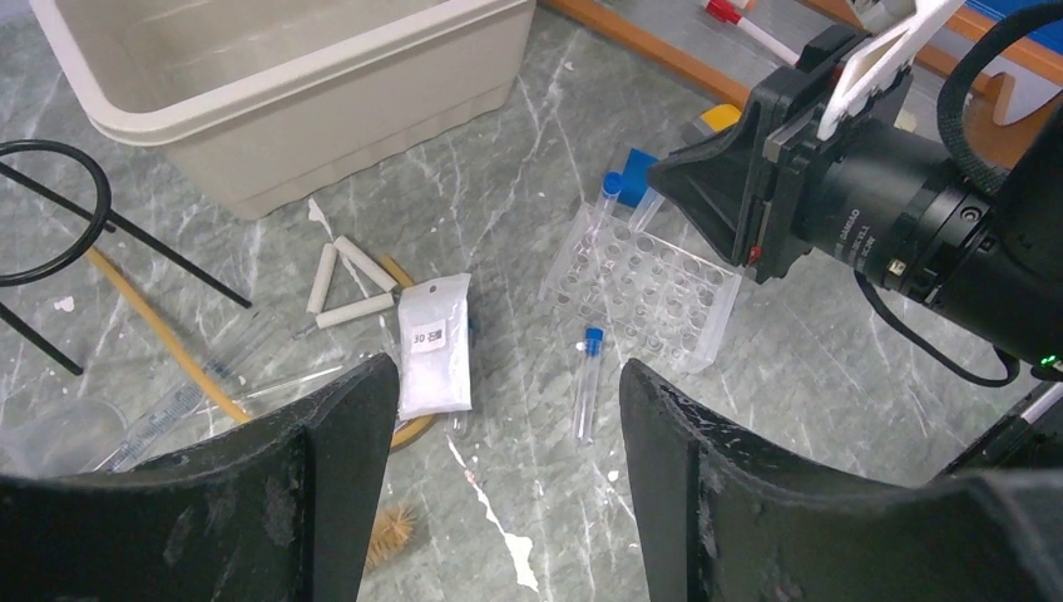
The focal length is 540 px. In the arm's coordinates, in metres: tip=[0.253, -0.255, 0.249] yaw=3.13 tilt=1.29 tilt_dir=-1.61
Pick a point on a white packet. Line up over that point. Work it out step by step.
White packet: pixel (434, 345)
Going straight down, the gripper lands at: (476, 464)
Offset right in the image ≈ -0.033 m
Offset up in the image ≈ 0.074 m
Image right, in the arm's axes = (cos(yaw), sin(yaw)) = (cos(3.13), sin(3.13)) = (-1.000, 0.012)
Image up, in the arm's axes = (-sin(yaw), cos(yaw)) = (-0.012, -1.000)
Move = offset right * image right + offset up * image up = -0.033 * (-1.000, 0.012) + 0.074 * (-0.012, -1.000) = (0.032, -0.074) m
Goal = tip + move = (0.253, -0.255) + (0.032, -0.074) = (0.285, -0.329) m
Distance to move = sqrt(0.032^2 + (-0.074)^2) = 0.081 m
Lined up before the move (within 0.02 m)? 0.081 >= 0.02, so no
